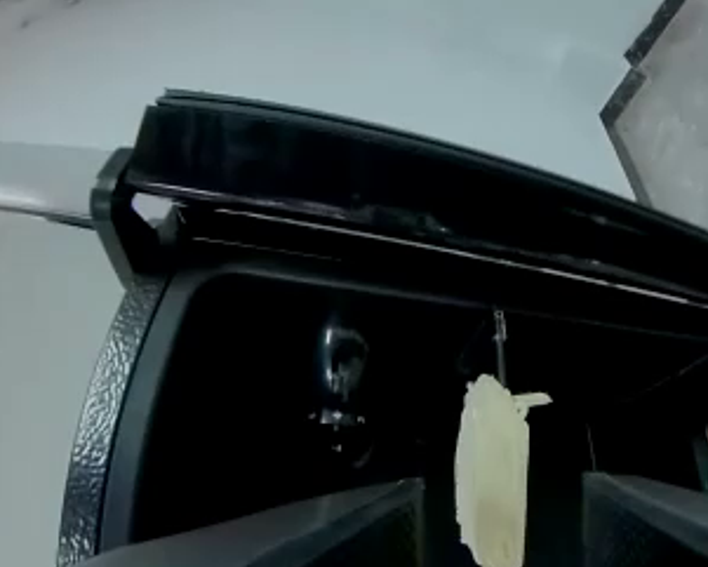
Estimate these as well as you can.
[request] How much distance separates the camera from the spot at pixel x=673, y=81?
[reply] 969mm
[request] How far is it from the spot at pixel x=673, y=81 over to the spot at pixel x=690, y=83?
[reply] 103mm
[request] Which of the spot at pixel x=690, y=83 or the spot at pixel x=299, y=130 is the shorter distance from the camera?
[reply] the spot at pixel x=299, y=130
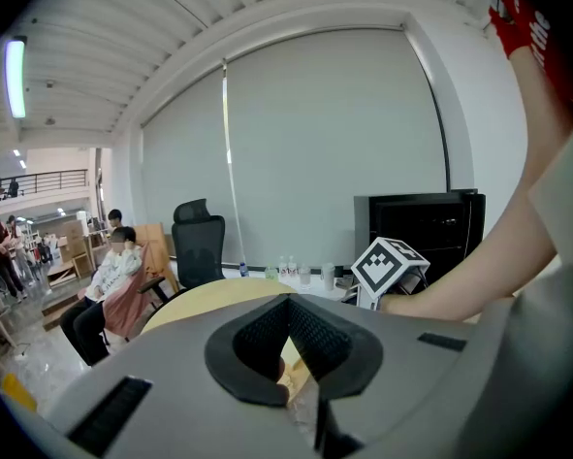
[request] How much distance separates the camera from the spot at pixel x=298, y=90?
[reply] 859mm
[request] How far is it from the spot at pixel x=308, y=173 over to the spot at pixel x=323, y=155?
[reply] 162mm
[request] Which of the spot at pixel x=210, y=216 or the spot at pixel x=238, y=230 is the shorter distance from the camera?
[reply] the spot at pixel x=210, y=216
